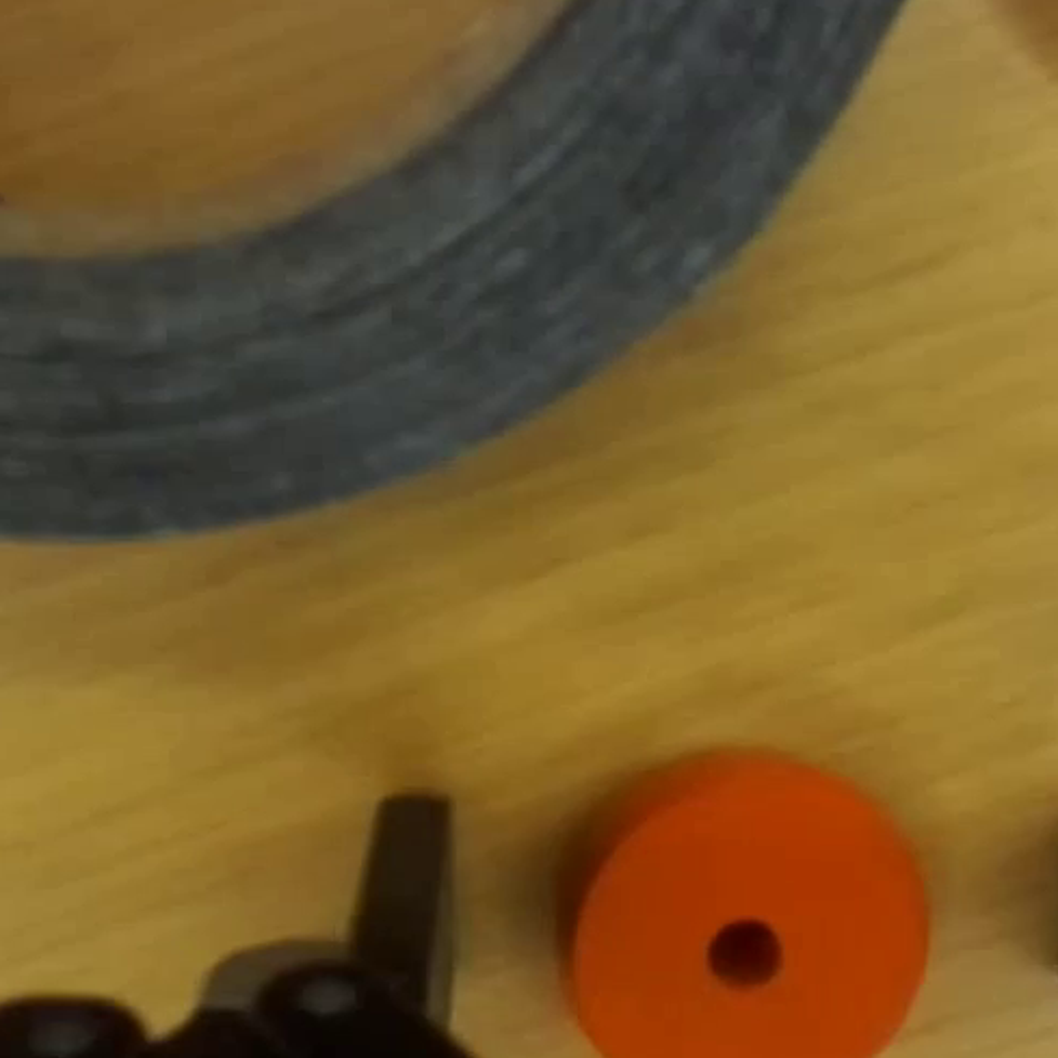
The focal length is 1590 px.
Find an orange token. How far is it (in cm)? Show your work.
Position in the image: (743, 1022)
Edges: (565, 931), (931, 931)
Size in pixels = 931 - 565 = 366 px
Actual size: about 3.7 cm
Depth = focal length * actual size / size in pixels = 1590 * 3.7 / 366 = 16.1 cm
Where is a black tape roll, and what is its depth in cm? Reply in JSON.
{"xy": [128, 418], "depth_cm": 10.7}
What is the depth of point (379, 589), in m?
0.158
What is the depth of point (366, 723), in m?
0.161
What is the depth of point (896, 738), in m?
0.163
